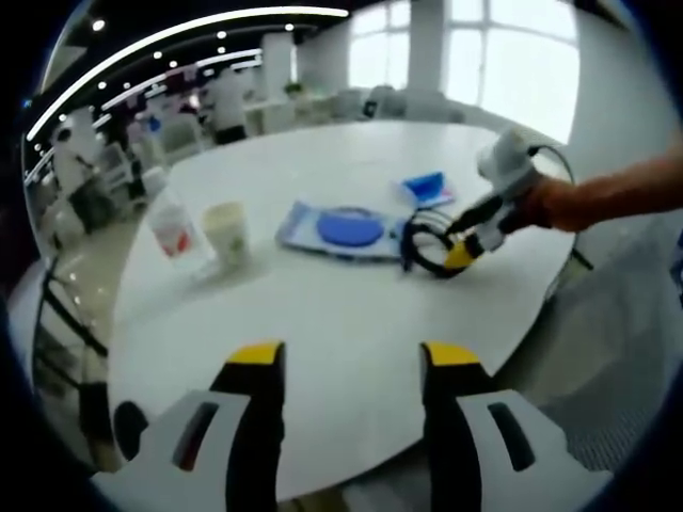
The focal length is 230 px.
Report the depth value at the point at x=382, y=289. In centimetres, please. Approx. 29.2 cm
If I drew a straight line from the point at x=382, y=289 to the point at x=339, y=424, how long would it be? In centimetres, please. Approx. 17.5 cm
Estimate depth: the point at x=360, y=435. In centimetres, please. Approx. 15.8 cm
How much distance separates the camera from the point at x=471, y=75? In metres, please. Approx. 1.788 m
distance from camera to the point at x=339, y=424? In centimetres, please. Approx. 16.7 cm
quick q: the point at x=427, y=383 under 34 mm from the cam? No
